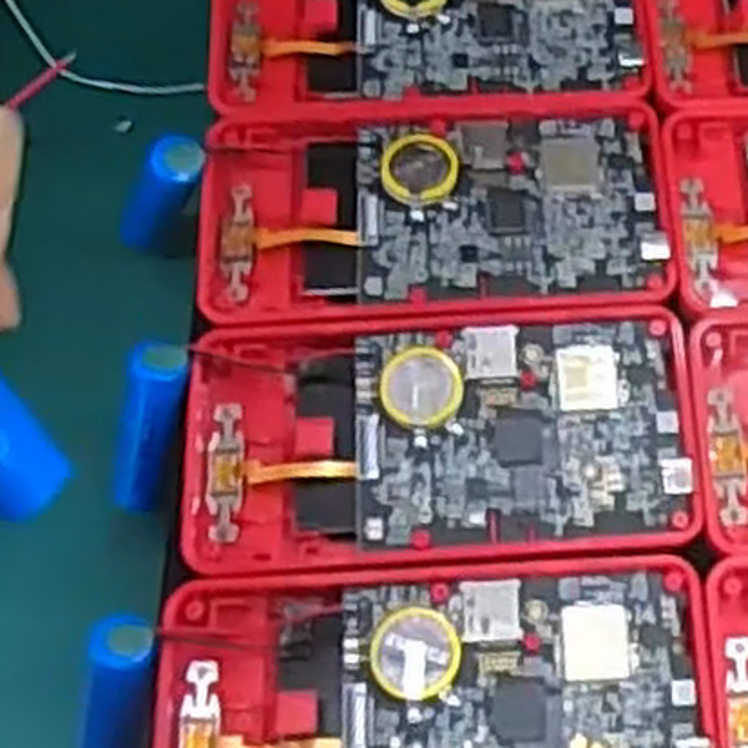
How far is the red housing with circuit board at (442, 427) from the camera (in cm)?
32.1
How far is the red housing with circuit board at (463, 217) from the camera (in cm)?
35.0
